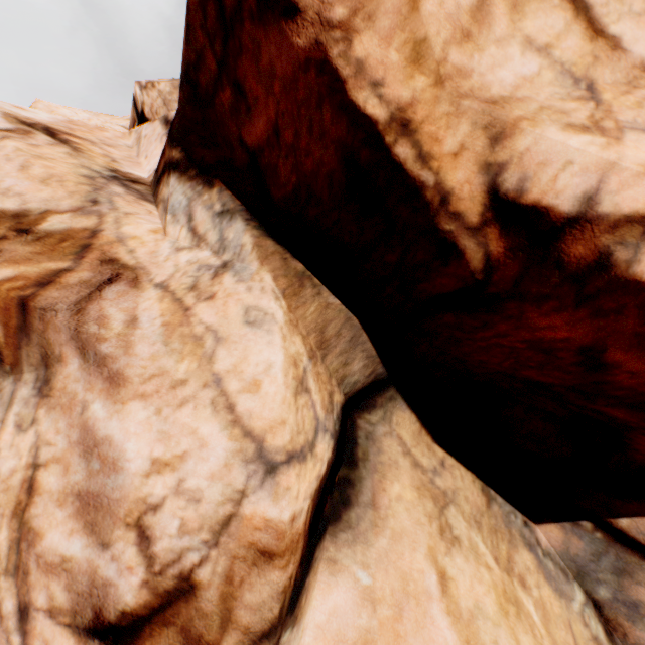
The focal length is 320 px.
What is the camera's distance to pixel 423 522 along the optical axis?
12.6ft

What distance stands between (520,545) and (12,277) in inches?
263

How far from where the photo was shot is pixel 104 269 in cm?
373

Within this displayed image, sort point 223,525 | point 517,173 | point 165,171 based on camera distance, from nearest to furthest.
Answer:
point 223,525 → point 517,173 → point 165,171

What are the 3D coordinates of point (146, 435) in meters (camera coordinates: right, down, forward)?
(-1.65, 1.06, 3.02)

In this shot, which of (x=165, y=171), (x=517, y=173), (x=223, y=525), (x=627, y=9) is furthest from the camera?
(x=165, y=171)

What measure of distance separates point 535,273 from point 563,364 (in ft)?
3.73

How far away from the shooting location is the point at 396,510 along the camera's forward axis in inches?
150

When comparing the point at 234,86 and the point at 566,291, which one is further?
the point at 234,86

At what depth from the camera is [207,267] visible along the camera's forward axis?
3.99 m

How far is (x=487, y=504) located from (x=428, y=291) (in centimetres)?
307

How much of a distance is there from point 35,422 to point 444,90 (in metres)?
5.25

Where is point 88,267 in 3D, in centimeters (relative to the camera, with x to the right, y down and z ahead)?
(-267, -63, 367)

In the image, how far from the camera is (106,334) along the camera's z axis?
3.30 meters

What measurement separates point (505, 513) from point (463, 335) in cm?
262

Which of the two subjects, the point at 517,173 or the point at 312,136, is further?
the point at 312,136

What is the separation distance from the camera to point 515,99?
307 centimetres

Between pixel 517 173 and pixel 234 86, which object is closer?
pixel 517 173

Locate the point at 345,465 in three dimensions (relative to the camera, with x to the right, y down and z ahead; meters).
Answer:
(0.28, 1.74, 3.94)

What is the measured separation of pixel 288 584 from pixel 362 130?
4055mm

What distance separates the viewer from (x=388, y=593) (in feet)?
10.8

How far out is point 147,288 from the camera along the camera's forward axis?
377cm

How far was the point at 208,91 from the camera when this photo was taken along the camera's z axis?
3912 mm
